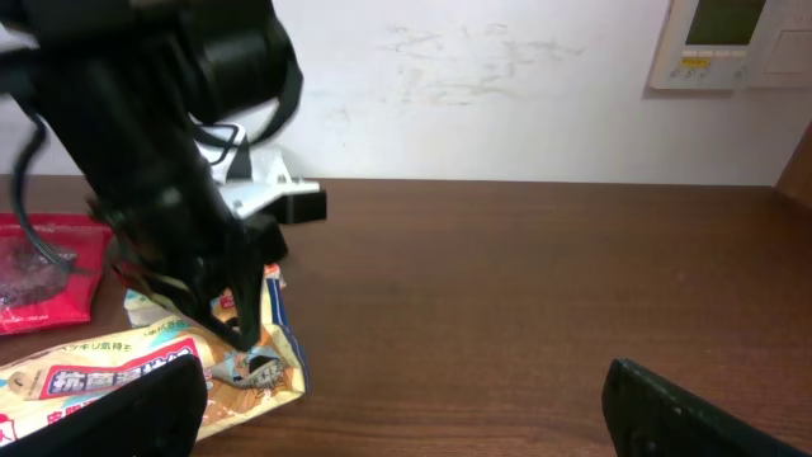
[request] The gripper tips — how far from the red packet at x=46, y=293?
[1] 2.135 meters
[2] 0.700 meters
[3] 1.222 meters
[4] 0.400 meters
[reply] 4
